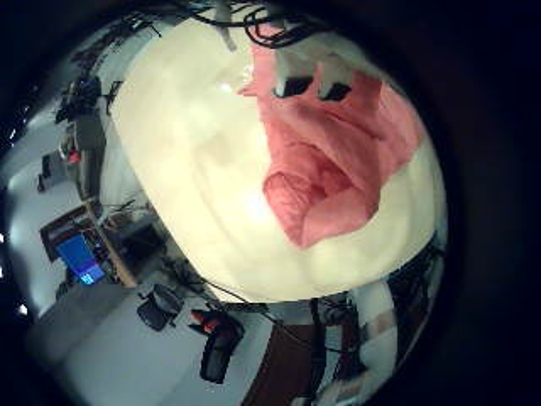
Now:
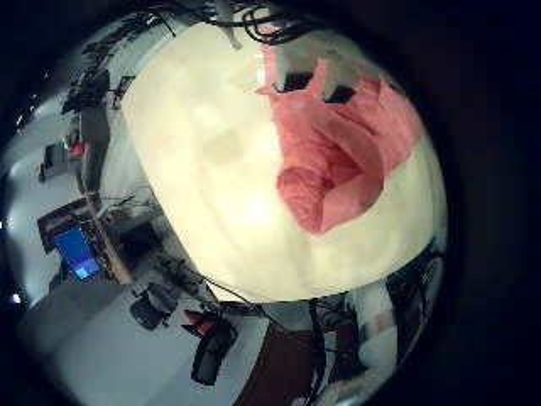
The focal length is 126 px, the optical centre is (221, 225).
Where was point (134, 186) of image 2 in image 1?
[133, 191]
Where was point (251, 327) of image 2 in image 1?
[257, 324]
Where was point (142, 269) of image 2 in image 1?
[147, 271]
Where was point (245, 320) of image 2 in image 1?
[251, 317]
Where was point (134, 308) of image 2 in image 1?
[141, 311]
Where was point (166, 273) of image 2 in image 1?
[171, 273]
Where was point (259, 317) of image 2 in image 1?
[264, 314]
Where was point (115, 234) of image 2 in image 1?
[118, 239]
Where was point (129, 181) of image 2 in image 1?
[127, 186]
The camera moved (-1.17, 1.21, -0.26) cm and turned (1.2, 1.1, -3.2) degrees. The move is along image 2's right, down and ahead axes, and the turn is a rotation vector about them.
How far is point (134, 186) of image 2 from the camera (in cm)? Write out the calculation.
In image 1: (133, 191)
Lens distortion: too large to triangulate
Depth ~ 166.8 cm
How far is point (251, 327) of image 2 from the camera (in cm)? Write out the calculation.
In image 1: (257, 324)
Lens distortion: too large to triangulate
Depth ~ 129.0 cm
